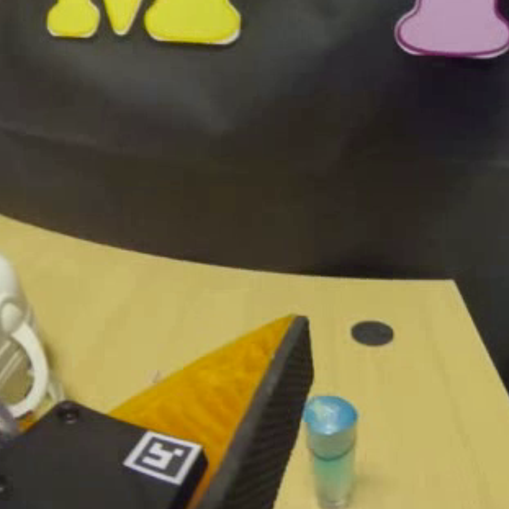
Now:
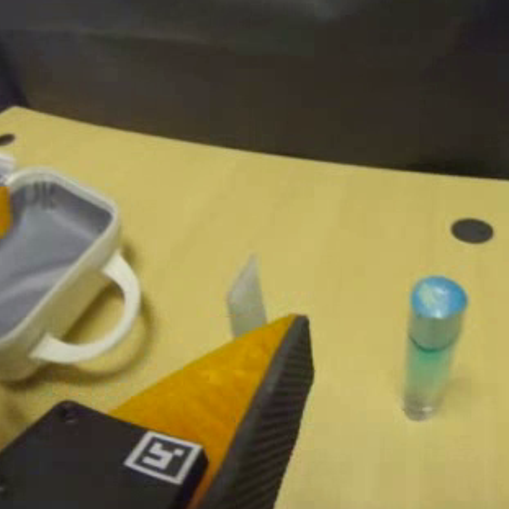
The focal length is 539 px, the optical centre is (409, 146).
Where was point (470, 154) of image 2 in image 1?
[369, 256]
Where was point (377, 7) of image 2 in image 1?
[270, 115]
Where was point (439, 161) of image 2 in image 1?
[337, 265]
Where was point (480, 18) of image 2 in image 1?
[371, 125]
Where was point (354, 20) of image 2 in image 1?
[248, 128]
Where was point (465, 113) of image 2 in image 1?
[361, 217]
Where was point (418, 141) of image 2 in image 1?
[316, 245]
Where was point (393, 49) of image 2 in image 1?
[287, 157]
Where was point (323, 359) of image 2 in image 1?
hidden
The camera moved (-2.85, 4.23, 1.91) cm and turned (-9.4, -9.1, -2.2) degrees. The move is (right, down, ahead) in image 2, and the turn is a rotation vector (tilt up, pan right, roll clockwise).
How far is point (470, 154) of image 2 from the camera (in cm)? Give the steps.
Match in image 1: (369, 256)
Lens distortion: too large to triangulate
Depth ≈ 82.4 cm
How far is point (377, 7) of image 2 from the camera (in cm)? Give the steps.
Match in image 1: (270, 115)
Lens distortion: too large to triangulate
Depth ≈ 73.0 cm
